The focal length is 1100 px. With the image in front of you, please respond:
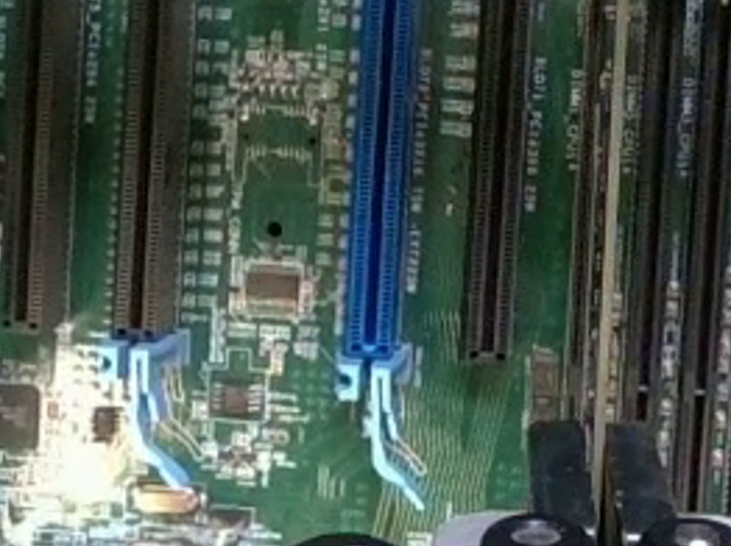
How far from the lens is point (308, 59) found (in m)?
0.196

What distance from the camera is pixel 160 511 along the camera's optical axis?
208 mm

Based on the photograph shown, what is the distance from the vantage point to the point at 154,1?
0.190 m

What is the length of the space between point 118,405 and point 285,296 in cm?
3.7

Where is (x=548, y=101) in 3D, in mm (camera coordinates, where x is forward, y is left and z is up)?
(192, -32, 30)

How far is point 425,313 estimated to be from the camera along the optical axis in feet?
0.656

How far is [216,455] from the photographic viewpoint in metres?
0.208

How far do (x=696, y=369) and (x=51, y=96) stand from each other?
0.122 m

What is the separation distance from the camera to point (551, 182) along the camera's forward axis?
0.635 ft

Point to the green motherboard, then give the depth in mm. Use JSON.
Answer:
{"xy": [258, 221], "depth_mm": 201}

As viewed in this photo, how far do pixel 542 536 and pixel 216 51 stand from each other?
11.5cm

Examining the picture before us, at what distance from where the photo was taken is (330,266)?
0.201 m

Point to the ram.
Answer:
(595, 190)

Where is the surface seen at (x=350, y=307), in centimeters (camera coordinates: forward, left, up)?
(19.3, 0.2, -0.6)

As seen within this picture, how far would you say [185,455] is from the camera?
0.209 metres

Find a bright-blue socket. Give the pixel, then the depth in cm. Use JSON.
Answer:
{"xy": [386, 107], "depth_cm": 18.9}

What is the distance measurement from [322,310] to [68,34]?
0.217ft
